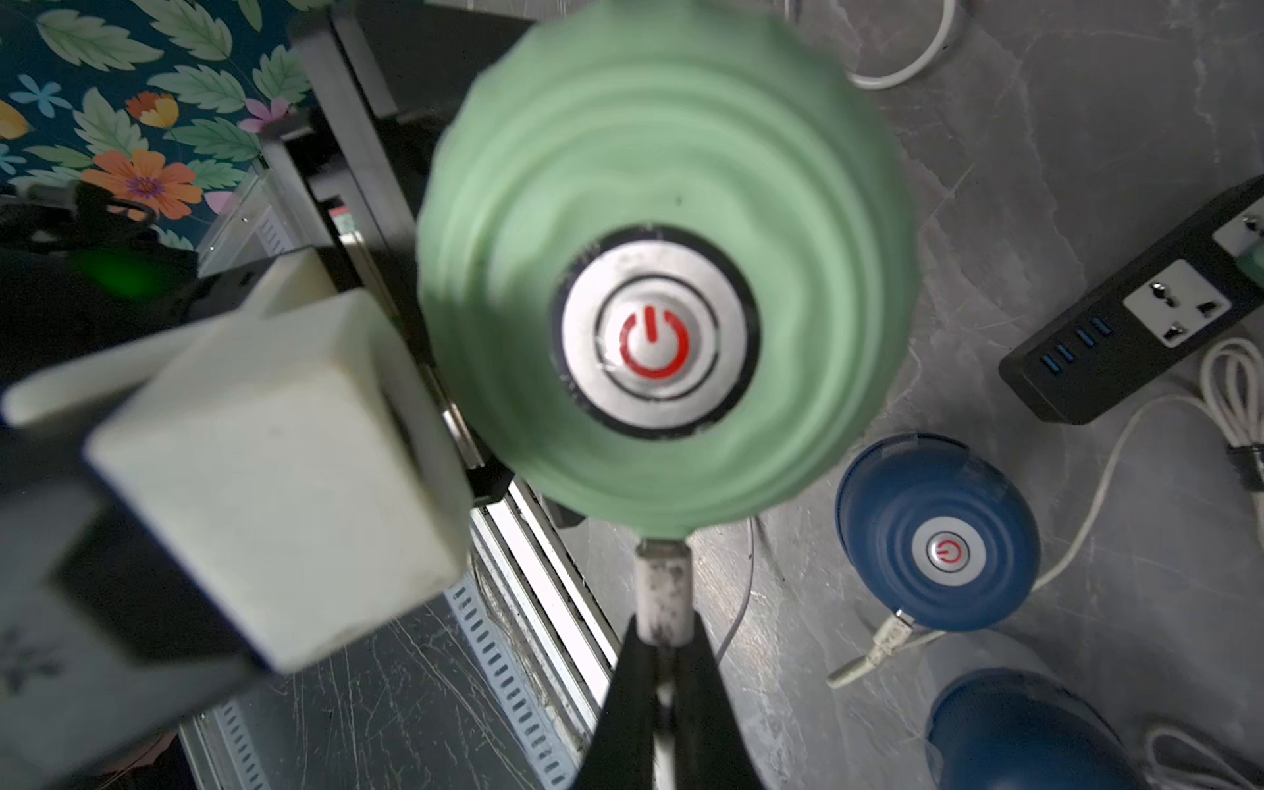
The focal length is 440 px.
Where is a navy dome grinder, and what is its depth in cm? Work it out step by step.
Position in the image: (937, 525)
Opposite edges: (883, 602), (989, 464)
Size in pixels = √((989 − 883)² + (602 − 464)²) = 174 px
Physical size ≈ 7.9 cm
Distance = focal length × physical size ÷ size in pixels = 440 × 7.9 ÷ 174 = 20.0 cm
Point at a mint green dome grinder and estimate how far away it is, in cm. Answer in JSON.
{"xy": [669, 259], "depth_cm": 5.9}
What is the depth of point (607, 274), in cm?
6.1
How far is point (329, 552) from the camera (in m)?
0.049
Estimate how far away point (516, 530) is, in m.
0.412
